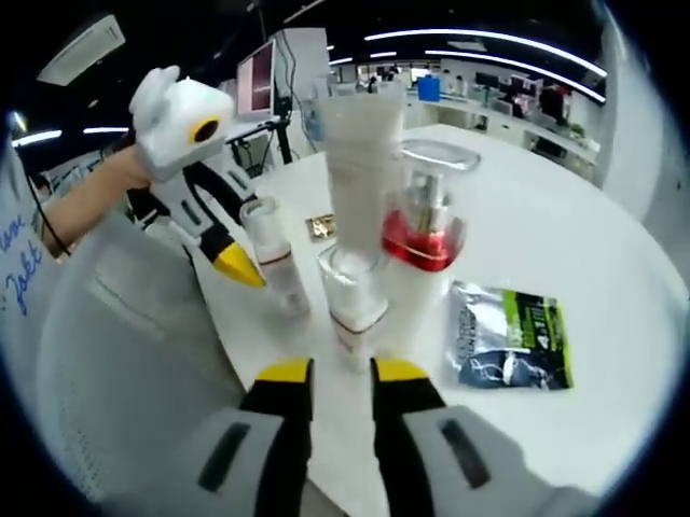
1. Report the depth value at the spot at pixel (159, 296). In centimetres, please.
21.3cm
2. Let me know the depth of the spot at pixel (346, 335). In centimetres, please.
12.6cm
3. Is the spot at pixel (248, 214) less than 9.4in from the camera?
yes
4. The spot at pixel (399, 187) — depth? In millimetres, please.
98mm
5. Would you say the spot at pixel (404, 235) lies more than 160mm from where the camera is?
no
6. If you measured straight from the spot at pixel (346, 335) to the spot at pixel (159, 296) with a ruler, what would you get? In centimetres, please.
25.0cm
